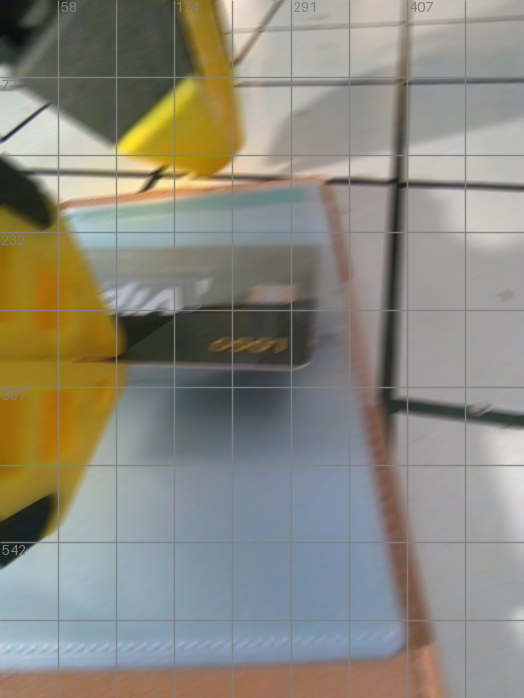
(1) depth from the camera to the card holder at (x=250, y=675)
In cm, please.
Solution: about 7.1 centimetres
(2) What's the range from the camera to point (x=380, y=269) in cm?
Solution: about 13.4 centimetres
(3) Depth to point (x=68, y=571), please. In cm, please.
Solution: about 8.5 centimetres
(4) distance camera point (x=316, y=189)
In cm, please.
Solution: about 15.9 centimetres
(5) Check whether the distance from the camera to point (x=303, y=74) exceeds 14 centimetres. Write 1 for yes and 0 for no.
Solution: 1
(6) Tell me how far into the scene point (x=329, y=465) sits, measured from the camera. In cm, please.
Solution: about 9.5 centimetres
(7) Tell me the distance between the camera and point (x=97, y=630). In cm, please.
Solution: about 7.9 centimetres
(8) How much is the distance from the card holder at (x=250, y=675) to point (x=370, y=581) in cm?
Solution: about 2.6 centimetres
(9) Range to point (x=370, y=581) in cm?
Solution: about 7.9 centimetres
